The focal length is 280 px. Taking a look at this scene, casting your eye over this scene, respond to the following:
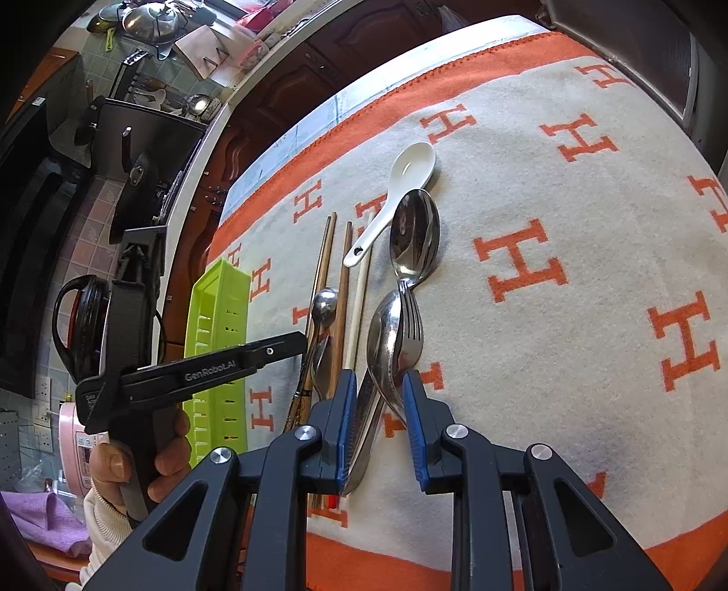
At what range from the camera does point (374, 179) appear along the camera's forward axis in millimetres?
238

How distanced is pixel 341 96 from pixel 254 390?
0.445m

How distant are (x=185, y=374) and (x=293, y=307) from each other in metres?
0.150

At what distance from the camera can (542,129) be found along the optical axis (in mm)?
148

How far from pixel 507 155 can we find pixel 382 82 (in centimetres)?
25.8

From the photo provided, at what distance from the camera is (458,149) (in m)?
0.191

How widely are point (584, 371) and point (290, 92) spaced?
3.418ft

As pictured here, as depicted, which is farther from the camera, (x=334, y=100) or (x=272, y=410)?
(x=334, y=100)

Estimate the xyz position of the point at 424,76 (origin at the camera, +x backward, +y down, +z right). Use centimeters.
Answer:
(-23.5, -27.7, 5.6)

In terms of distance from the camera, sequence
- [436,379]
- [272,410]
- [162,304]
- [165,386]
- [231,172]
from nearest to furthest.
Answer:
[165,386]
[436,379]
[272,410]
[162,304]
[231,172]

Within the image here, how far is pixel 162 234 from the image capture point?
0.428ft

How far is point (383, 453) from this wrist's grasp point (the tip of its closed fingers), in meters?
0.073

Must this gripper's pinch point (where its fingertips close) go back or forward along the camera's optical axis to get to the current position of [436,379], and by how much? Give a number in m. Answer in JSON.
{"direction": "forward", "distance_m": 0.035}

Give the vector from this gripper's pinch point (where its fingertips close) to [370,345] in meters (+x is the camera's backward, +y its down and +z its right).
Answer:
(-0.047, -0.016, -0.005)

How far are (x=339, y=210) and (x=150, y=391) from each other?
0.729 ft

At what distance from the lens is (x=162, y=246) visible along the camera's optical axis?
0.443 feet

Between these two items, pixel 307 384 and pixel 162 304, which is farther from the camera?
pixel 162 304

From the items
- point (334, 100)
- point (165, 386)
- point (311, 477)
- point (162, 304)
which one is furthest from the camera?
point (162, 304)

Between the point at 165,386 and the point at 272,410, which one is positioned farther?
the point at 272,410

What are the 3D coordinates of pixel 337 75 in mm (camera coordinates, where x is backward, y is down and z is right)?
(-653, -767, -128)

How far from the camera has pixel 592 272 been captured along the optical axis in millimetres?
120

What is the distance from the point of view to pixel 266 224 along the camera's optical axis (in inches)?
13.48

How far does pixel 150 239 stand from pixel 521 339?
0.741 ft

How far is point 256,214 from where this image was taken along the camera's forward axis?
0.376 meters

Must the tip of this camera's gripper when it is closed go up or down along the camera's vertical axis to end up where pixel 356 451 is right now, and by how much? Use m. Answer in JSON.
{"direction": "down", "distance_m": 0.063}

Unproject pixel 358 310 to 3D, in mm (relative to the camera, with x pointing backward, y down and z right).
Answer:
(-208, -2, -14)

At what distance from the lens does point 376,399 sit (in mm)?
184
